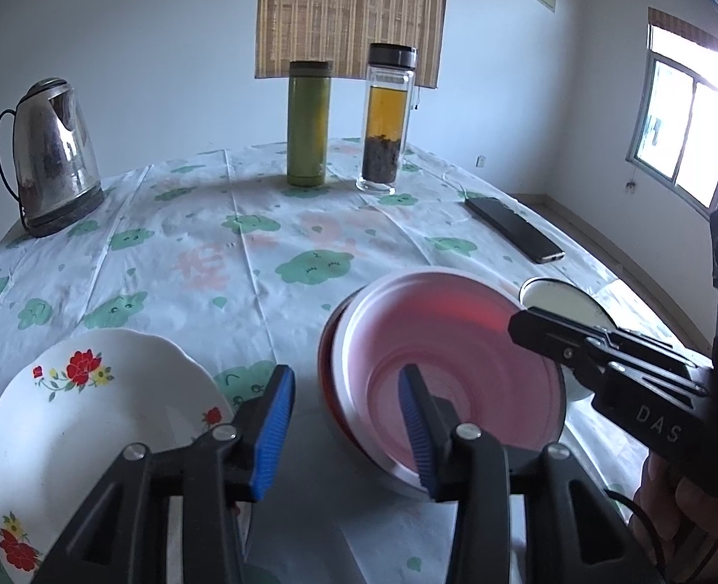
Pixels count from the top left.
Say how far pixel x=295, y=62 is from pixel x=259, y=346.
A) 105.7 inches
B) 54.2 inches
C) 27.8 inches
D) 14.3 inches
D
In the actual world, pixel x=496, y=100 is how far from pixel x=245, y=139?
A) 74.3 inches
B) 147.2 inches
A
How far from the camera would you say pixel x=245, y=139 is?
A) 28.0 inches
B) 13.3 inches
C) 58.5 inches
C
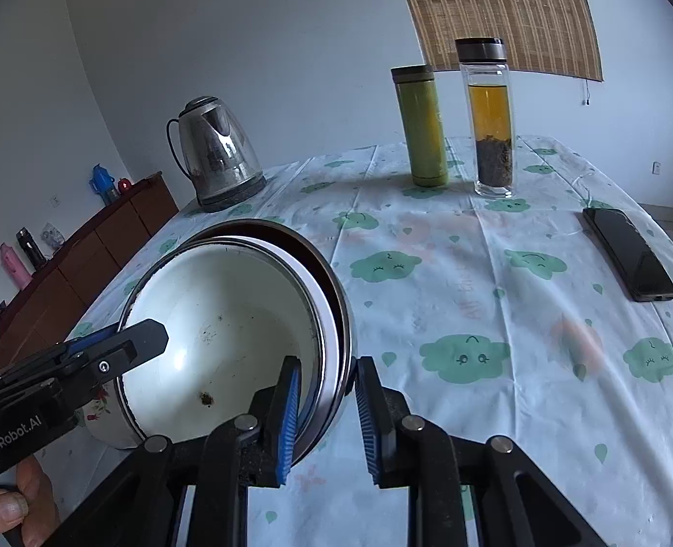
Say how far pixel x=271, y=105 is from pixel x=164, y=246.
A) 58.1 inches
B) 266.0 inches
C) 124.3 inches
A
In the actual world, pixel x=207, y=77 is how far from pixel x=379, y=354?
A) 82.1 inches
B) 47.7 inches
A
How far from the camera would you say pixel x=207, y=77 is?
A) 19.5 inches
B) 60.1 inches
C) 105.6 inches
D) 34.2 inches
B
